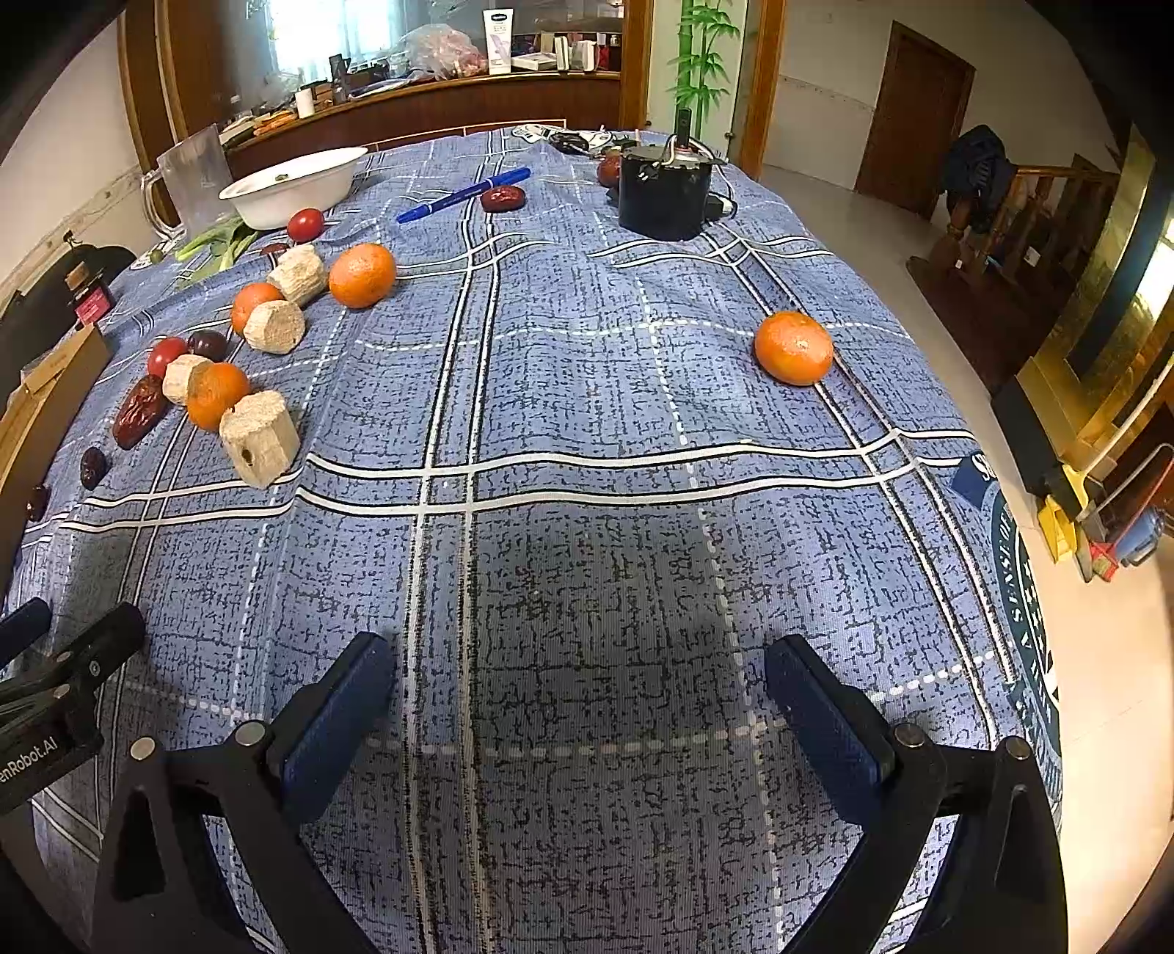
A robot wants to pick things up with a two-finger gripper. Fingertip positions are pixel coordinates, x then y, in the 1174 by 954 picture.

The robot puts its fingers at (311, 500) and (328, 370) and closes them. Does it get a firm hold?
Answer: No

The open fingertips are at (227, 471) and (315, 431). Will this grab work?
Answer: Yes

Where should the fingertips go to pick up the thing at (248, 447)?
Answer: [[219, 492], [318, 403]]

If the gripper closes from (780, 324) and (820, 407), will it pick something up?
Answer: Yes

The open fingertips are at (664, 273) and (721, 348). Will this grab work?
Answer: No

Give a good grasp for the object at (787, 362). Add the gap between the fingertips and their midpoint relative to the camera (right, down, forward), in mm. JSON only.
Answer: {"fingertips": [[729, 334], [848, 388]], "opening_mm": 56, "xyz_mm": [87, -61, 166]}

